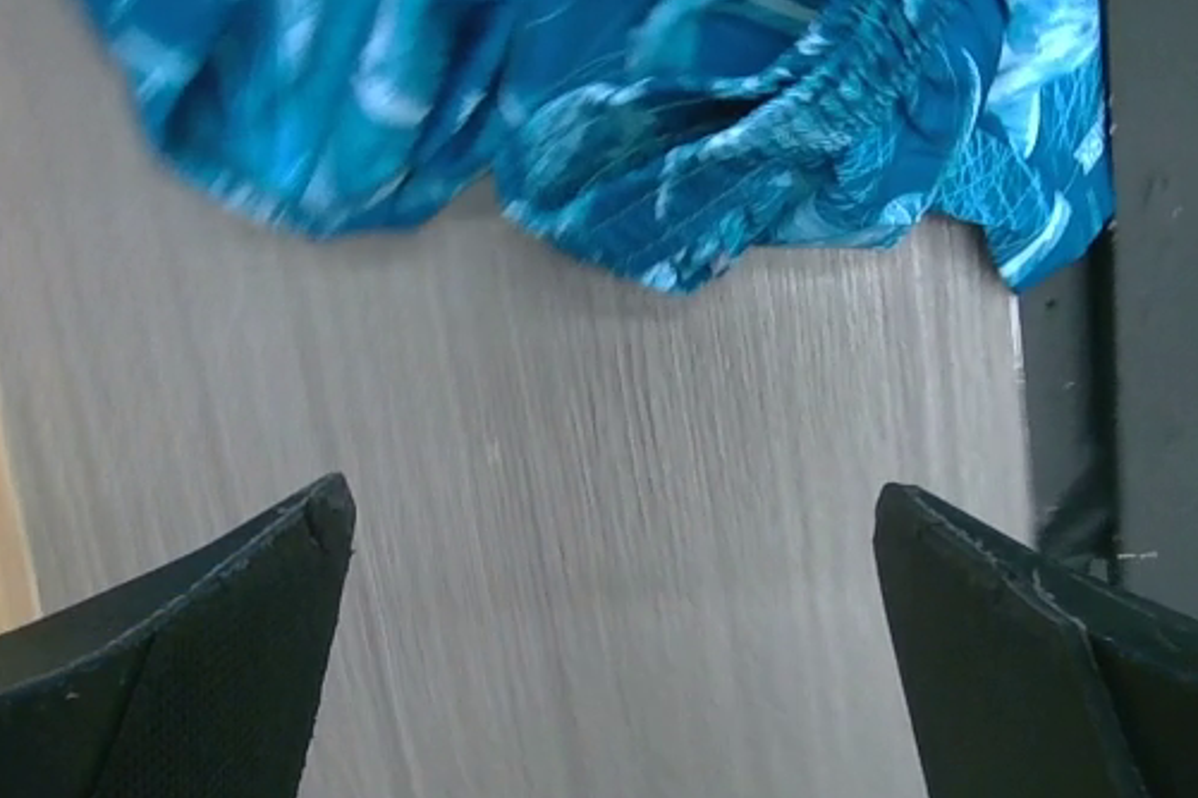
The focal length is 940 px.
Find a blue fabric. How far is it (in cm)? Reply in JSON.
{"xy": [469, 34], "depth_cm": 24.7}
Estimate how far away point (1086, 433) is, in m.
0.316
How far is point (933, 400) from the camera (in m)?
0.305
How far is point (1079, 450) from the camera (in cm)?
31.7
